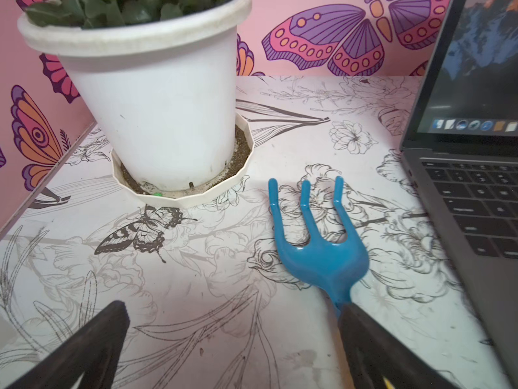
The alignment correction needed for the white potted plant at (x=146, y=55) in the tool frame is 5cm left and 10cm up.
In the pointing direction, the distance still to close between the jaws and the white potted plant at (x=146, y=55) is 8cm.
